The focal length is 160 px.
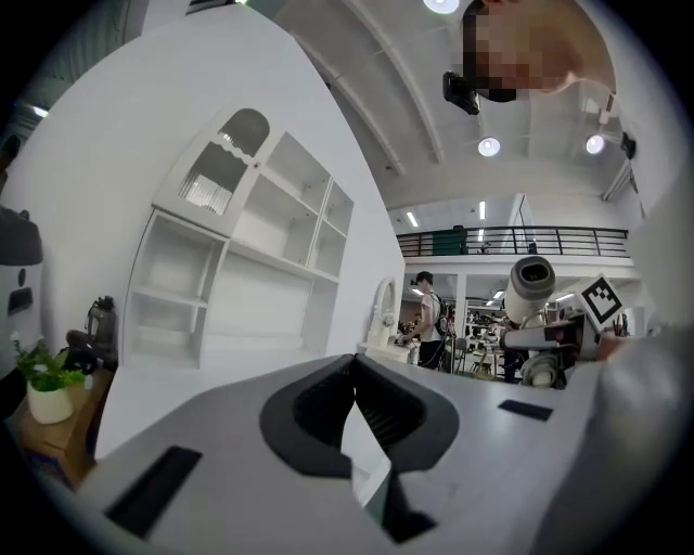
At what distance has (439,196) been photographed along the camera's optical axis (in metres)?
4.403

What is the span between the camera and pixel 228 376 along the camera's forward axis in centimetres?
47.0

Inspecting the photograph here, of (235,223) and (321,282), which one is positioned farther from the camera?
(321,282)

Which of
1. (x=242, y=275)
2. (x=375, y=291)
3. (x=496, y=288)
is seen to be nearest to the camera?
(x=242, y=275)

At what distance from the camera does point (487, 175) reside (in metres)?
3.606

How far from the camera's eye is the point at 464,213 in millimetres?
4963

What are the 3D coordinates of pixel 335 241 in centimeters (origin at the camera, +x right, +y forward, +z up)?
(-10.9, 116.2, 24.4)

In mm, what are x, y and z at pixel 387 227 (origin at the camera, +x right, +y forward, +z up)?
(518, 2217, 673)

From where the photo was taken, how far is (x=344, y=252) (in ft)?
3.609

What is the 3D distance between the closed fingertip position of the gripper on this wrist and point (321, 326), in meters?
0.999

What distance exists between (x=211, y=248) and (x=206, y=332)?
1.351 feet

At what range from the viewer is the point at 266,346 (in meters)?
0.862

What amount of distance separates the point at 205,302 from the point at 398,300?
7.810 feet

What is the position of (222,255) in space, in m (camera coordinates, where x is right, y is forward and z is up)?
(-0.458, 0.497, 0.070)

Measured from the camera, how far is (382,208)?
209.4 cm

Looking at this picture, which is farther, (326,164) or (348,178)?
(348,178)

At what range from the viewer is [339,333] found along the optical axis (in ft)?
4.578

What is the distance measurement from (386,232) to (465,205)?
15.154 feet

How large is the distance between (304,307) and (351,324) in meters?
0.585

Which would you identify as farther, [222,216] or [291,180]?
[291,180]

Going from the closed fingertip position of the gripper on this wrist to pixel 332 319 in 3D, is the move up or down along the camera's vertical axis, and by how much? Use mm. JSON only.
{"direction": "down", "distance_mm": 231}

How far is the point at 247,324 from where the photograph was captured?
81.2 cm

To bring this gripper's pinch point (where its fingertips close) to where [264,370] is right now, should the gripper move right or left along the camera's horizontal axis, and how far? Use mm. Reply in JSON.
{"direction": "left", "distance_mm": 395}

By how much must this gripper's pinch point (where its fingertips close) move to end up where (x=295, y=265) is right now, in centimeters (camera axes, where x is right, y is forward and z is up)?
(-28.4, 68.2, 10.3)

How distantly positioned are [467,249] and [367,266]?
140.76 inches

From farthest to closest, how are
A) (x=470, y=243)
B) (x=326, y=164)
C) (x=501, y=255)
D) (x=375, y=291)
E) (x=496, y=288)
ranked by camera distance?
(x=496, y=288) → (x=470, y=243) → (x=501, y=255) → (x=375, y=291) → (x=326, y=164)

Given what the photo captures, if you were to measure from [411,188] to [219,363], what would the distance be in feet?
19.716
